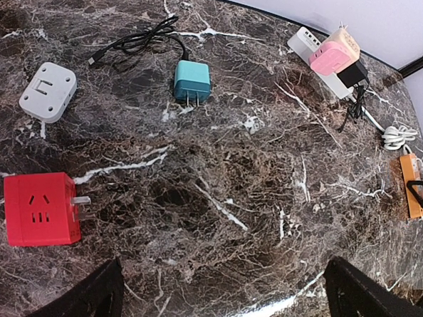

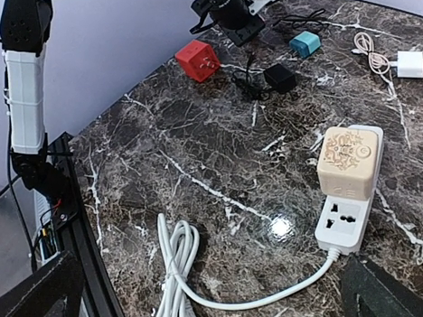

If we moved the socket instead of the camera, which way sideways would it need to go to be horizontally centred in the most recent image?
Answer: left
